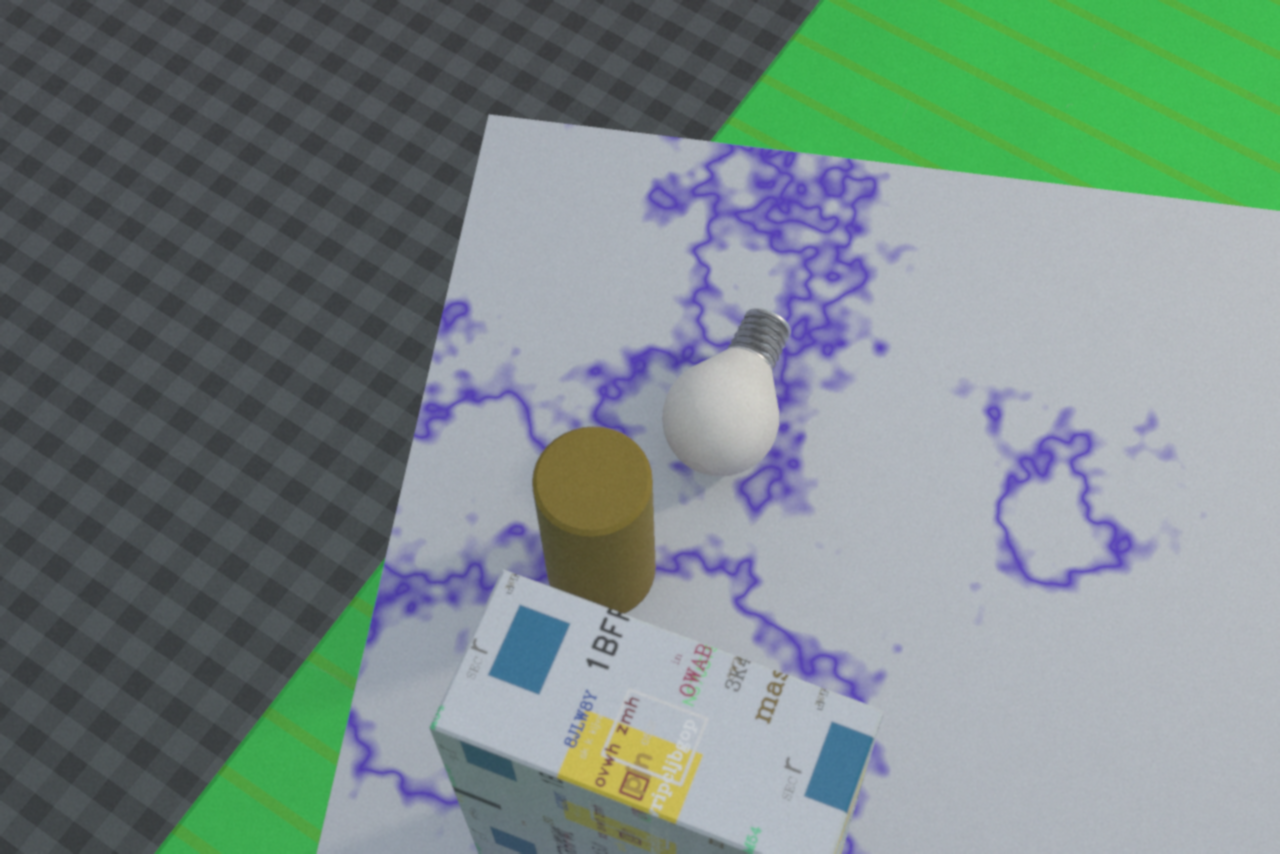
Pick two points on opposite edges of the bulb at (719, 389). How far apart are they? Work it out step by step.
Actual size ≈ 3.2 cm
Edge pixels: (674, 384), (775, 397)
Size in pixels = √((775 − 674)² + (397 − 384)²) = 102 px
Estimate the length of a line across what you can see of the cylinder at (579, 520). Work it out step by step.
Actual size ≈ 3.4 cm
Edge pixels: (538, 522), (653, 518)
Size in pixels = √((653 − 538)² + (522 − 518)²) = 115 px
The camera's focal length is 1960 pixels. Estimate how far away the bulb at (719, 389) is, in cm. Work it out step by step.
Depth = focal length × actual size / size in pixels = 1960 × 3.2 / 102 = 61.5 cm
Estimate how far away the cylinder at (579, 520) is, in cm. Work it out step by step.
Depth = focal length × actual size / size in pixels = 1960 × 3.4 / 115 = 57.9 cm
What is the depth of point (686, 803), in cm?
43.0
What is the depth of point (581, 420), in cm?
65.7
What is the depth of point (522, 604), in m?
0.451
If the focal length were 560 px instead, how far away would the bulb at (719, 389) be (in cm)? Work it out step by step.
Depth = focal length × actual size / size in pixels = 560 × 3.2 / 102 = 17.6 cm
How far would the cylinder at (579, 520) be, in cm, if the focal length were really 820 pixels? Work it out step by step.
Depth = focal length × actual size / size in pixels = 820 × 3.4 / 115 = 24.2 cm
